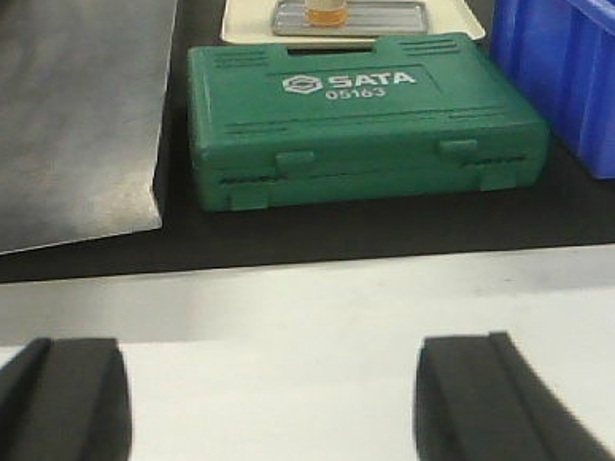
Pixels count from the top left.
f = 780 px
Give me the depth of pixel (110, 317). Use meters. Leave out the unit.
0.684

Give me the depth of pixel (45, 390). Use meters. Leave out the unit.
0.103

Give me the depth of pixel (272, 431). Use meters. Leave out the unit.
0.583

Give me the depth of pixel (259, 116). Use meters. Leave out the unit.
0.761

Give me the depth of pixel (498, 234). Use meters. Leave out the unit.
0.773

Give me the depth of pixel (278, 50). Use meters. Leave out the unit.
0.898

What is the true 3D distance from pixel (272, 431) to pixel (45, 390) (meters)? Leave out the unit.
0.496

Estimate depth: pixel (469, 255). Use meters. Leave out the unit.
0.764

